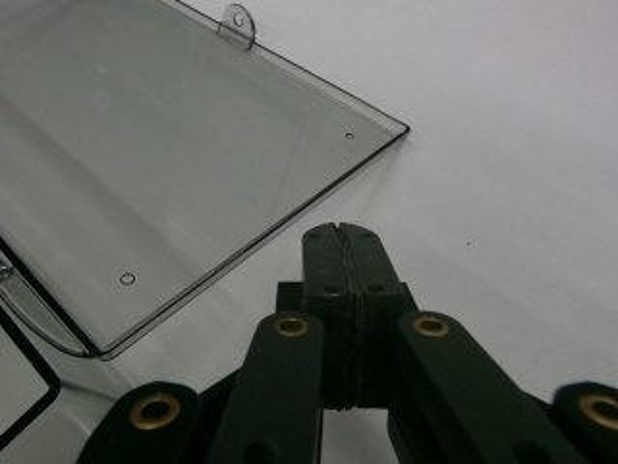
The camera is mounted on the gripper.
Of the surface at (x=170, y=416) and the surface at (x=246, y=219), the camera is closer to the surface at (x=170, y=416).
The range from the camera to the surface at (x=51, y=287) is thirteen centimetres.
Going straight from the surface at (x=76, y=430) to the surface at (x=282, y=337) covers eight centimetres.
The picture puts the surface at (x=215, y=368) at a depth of twelve centimetres.
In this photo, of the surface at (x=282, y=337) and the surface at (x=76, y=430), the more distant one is the surface at (x=76, y=430).
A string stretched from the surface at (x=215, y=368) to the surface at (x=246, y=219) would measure five centimetres.
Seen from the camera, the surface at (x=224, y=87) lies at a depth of seventeen centimetres.
